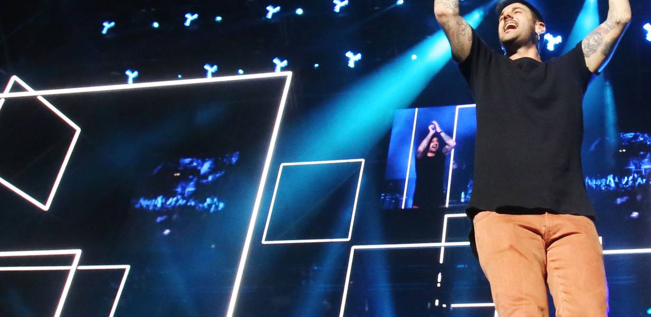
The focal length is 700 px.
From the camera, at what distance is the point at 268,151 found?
5365mm

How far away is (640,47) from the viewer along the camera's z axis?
8398 millimetres

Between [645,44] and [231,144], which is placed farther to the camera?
[231,144]

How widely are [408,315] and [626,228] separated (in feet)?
10.8

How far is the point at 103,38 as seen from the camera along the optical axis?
9.91 meters

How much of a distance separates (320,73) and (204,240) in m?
3.30

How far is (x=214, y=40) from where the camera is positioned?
31.7 feet

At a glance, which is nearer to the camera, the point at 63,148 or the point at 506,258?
the point at 506,258

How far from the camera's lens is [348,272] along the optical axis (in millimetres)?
6902

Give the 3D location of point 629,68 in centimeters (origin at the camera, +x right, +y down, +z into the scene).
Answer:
(398, -123, 871)

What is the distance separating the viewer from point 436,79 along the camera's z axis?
9756 millimetres

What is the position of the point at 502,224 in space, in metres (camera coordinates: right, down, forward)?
(0.58, 0.21, 2.22)

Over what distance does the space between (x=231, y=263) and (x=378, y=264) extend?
2.25 metres

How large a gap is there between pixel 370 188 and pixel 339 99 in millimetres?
1369

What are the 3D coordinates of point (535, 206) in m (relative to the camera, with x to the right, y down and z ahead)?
(0.68, 0.15, 2.19)

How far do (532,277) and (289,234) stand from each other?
8619 mm

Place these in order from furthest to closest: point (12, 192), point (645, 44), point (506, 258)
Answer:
point (12, 192), point (645, 44), point (506, 258)

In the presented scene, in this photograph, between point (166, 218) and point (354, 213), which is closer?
point (354, 213)

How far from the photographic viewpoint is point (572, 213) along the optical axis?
2.22m

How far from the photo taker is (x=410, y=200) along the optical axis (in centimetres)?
847

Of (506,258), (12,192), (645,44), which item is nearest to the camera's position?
(506,258)

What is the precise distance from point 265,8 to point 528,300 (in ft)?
24.6

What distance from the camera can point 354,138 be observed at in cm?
1031
